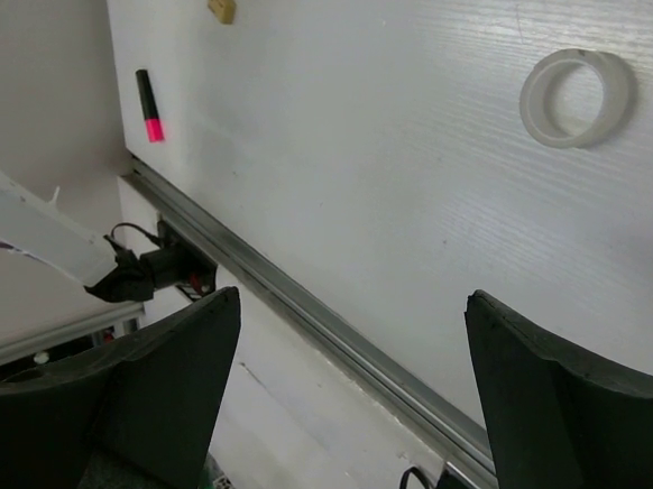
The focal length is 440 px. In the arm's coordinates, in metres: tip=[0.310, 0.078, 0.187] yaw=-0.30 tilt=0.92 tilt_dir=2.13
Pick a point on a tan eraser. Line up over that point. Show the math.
Tan eraser: pixel (221, 3)
Going straight down, the gripper lands at: (562, 209)
Gap right in the image: about -0.363 m
Gap up in the image: about 0.156 m
Image right, in the arm's axes = (cos(yaw), sin(yaw)) = (cos(-0.30), sin(-0.30)) = (0.955, -0.296)
Image up, in the arm's axes = (-sin(yaw), cos(yaw)) = (0.296, 0.955)
Move = gap right * image right + gap up * image up = -0.363 * (0.955, -0.296) + 0.156 * (0.296, 0.955) = (-0.300, 0.256) m
Target = tip + move = (0.310, 0.078) + (-0.300, 0.256) = (0.010, 0.334) m
Distance to move = sqrt((-0.300)^2 + 0.256^2) = 0.394 m
Lined up before the move (within 0.02 m)? 0.394 >= 0.02, so no
